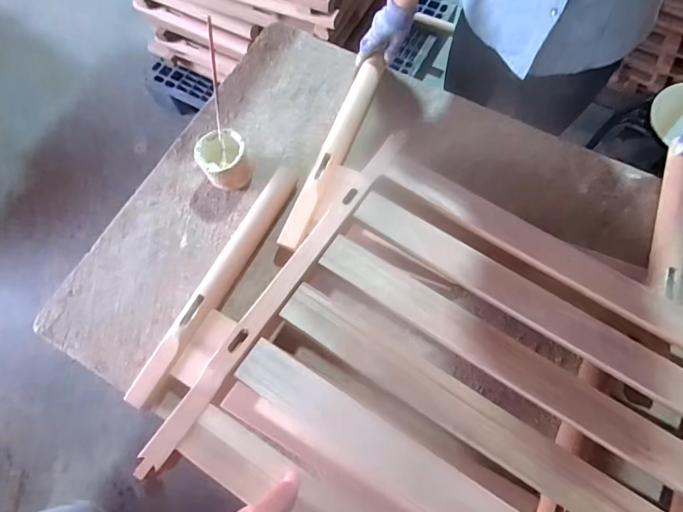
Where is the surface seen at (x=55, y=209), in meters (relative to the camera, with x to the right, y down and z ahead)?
(-1.155, -0.190, 1.592)

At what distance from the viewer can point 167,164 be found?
2.571 feet

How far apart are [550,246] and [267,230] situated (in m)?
0.478

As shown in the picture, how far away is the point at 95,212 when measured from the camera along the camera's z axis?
159.4cm

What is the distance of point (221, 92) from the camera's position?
849mm

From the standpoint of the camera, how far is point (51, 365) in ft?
4.616

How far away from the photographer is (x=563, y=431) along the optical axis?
22.63 inches

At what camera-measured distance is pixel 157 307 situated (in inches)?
27.26

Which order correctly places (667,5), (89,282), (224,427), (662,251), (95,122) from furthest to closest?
(95,122) > (667,5) > (89,282) > (662,251) > (224,427)

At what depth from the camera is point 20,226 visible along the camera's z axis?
1570mm

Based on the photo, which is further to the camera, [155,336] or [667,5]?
[667,5]

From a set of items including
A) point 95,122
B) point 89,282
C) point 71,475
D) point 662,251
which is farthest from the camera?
point 95,122

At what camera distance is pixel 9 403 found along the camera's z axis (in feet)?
4.467

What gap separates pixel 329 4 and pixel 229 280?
73.3 centimetres

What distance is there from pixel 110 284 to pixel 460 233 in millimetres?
626

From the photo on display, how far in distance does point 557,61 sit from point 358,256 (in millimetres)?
563

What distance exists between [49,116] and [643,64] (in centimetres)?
239.6

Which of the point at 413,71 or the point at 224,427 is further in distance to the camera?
the point at 413,71

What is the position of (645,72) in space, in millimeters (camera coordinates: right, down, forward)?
(1055, -635, 1324)

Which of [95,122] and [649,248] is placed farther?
[95,122]

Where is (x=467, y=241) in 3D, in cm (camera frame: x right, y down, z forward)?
(20.8, -2.5, 63.4)

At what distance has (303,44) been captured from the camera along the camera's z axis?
0.867 m

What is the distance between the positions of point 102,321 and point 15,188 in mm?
1458
